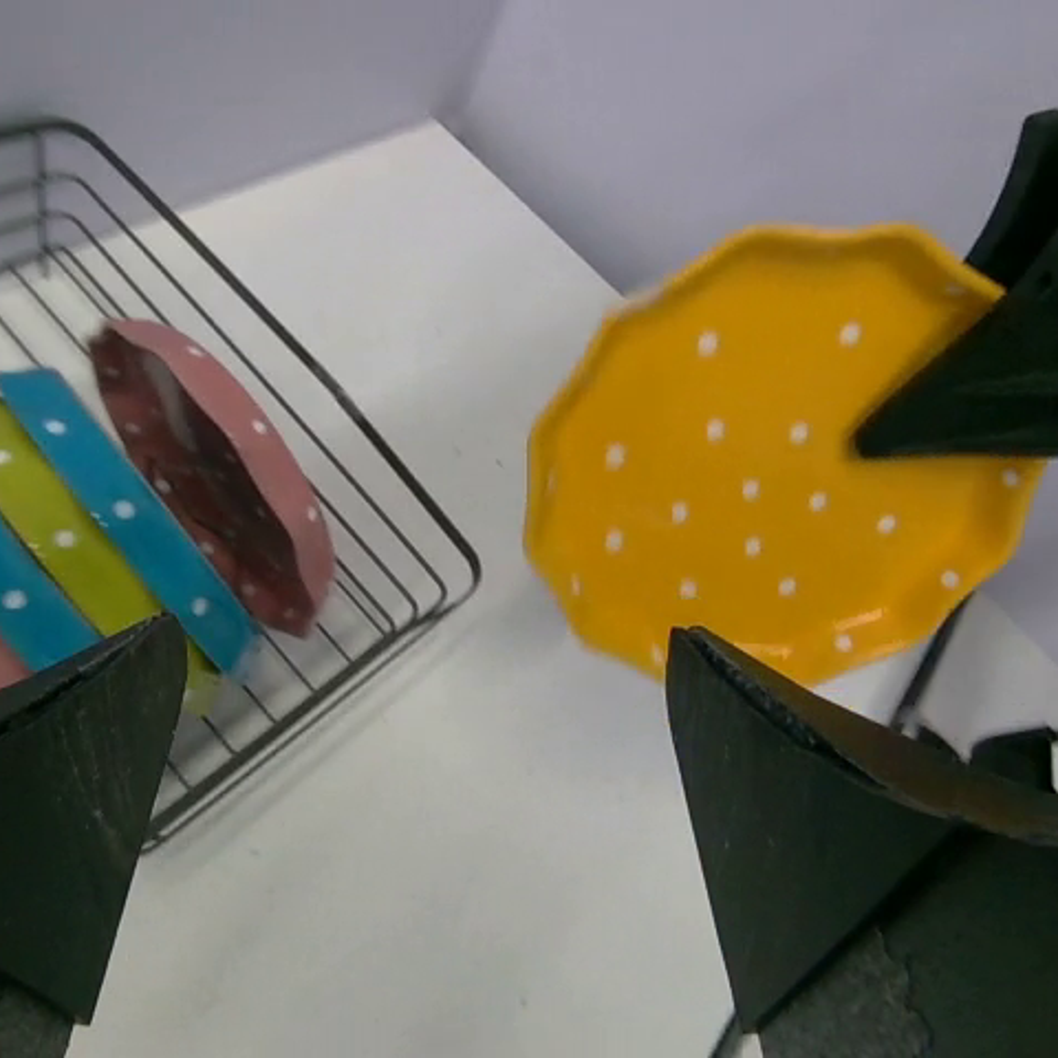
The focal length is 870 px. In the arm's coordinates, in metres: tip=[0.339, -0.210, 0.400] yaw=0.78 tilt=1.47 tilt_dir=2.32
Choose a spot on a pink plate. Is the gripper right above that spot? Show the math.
Pink plate: pixel (159, 419)
Spot straight below the gripper: (197, 941)
Gap right in the picture ~ -0.078 m
Gap up in the picture ~ 0.267 m
Picture right, in the arm's axes = (cos(yaw), sin(yaw)) = (cos(0.78), sin(0.78)) = (0.711, 0.703)
Picture up, in the arm's axes = (-sin(yaw), cos(yaw)) = (-0.703, 0.711)
Move = gap right * picture right + gap up * picture up = -0.078 * (0.711, 0.703) + 0.267 * (-0.703, 0.711) = (-0.243, 0.135) m
Target = tip + move = (0.339, -0.210) + (-0.243, 0.135) = (0.096, -0.075) m
Length of the move = sqrt((-0.243)**2 + 0.135**2) = 0.278 m
Lined up (within 0.02 m)? 0.278 >= 0.02, so no
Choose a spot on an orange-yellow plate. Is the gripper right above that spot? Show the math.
Orange-yellow plate: pixel (704, 494)
Spot straight below the gripper: (197, 941)
Gap right in the picture ~ 0.139 m
Gap up in the picture ~ 0.129 m
Picture right, in the arm's axes = (cos(yaw), sin(yaw)) = (cos(0.78), sin(0.78)) = (0.711, 0.703)
Picture up, in the arm's axes = (-sin(yaw), cos(yaw)) = (-0.703, 0.711)
Move = gap right * picture right + gap up * picture up = 0.139 * (0.711, 0.703) + 0.129 * (-0.703, 0.711) = (0.008, 0.189) m
Target = tip + move = (0.339, -0.210) + (0.008, 0.189) = (0.347, -0.021) m
Length of the move = sqrt(0.008**2 + 0.189**2) = 0.189 m
Lined up (within 0.02 m)? 0.189 >= 0.02, so no
